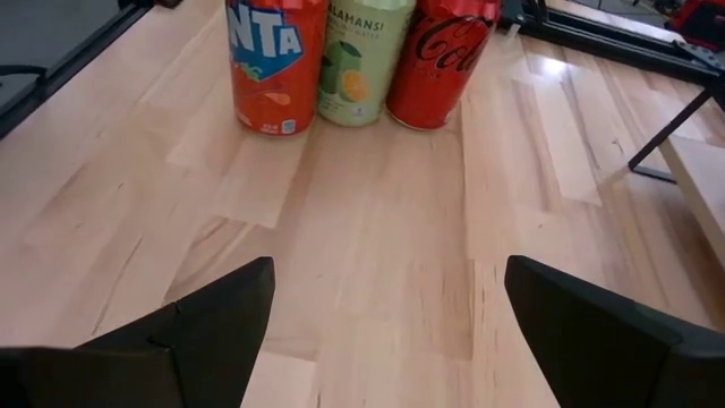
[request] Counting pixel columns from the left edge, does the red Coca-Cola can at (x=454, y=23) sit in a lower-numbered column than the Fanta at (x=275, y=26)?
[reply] No
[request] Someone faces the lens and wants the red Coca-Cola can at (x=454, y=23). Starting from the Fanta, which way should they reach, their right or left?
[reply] Left
